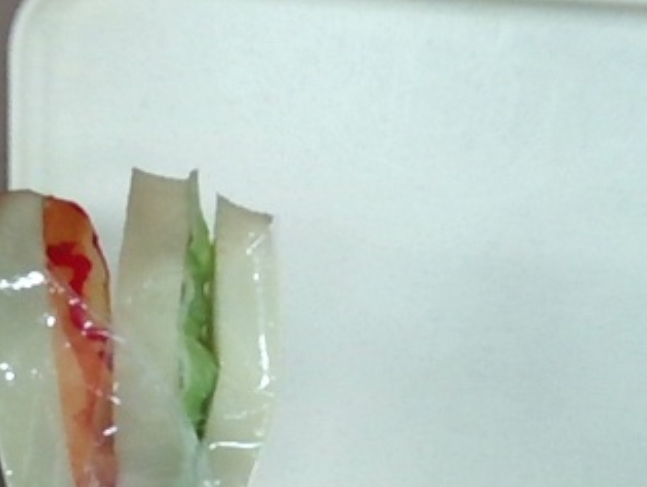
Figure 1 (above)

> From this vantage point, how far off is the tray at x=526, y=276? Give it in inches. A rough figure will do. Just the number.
13
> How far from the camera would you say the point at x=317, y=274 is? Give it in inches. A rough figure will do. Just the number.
12
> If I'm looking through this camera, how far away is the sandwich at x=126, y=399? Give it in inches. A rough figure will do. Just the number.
5
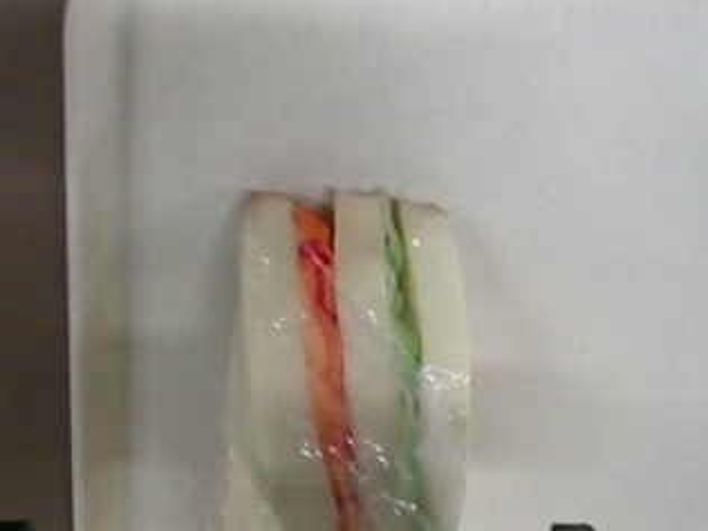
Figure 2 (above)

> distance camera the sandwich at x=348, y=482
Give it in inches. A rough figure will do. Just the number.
7
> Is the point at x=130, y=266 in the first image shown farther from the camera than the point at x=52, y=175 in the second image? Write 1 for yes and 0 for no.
0
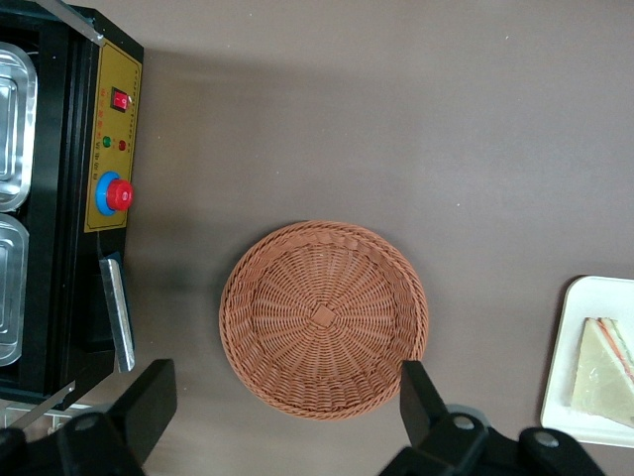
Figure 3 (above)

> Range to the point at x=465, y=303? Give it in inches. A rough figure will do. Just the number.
23
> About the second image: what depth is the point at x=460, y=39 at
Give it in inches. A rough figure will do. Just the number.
8
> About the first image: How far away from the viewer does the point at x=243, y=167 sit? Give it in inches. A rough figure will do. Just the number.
12
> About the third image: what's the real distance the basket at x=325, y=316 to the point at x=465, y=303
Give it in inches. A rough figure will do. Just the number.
8
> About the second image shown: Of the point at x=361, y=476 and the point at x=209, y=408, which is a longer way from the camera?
point at x=209, y=408
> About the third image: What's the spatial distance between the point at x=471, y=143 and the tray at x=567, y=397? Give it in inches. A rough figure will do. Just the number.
17
